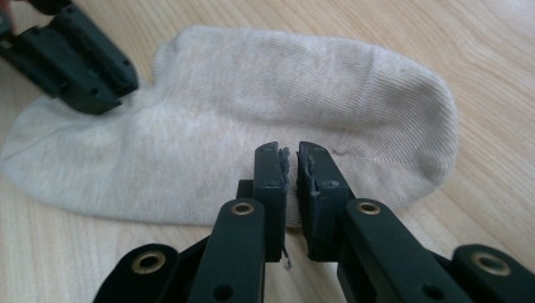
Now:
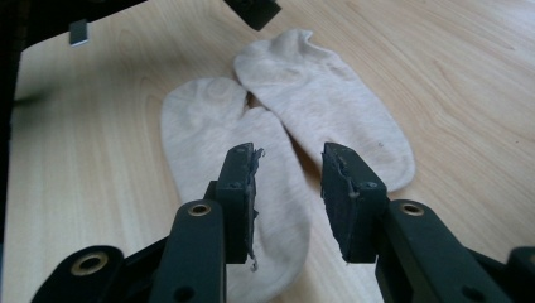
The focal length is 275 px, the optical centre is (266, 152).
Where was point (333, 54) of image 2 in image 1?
out of view
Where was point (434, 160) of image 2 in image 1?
[466, 108]
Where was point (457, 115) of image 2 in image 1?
[495, 45]
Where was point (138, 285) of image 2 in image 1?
on the gripper
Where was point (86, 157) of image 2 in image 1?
out of view
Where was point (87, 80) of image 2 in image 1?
out of view
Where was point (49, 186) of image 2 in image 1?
out of view
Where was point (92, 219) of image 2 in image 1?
out of view
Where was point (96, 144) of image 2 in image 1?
out of view
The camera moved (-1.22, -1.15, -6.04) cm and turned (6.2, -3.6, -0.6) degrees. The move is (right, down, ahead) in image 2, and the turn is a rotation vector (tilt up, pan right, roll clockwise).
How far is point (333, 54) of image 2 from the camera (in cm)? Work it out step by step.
In image 1: out of view, so can't triangulate
Depth: about 24.6 cm
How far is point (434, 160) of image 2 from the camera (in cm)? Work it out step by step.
In image 1: (466, 108)
Lens distortion: small
Corrected for the turn = (466, 108) rotated by (-6.2, 3.6, 0.6) degrees = (492, 139)
Shift in x = 492 - 434 = 58 px
Pixels from centre = 492 - 266 = 226 px
Depth = (focal length * move right - pixels from centre * move ahead) / shift = (275 * (-1.22) - 226 * (-6.04)) / 58 = (-335.5 - (-1365.04)) / 58 = 1029.54 / 58 = 17.8 cm
